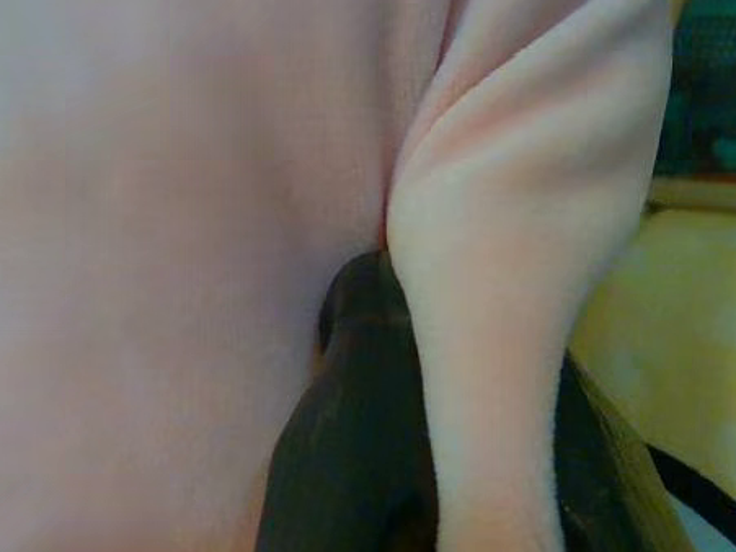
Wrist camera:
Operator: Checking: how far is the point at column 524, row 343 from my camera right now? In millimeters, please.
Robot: Approx. 65 mm.
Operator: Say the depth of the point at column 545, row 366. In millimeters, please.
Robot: Approx. 64 mm.
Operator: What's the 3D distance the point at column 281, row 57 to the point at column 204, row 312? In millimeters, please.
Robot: Approx. 37 mm.
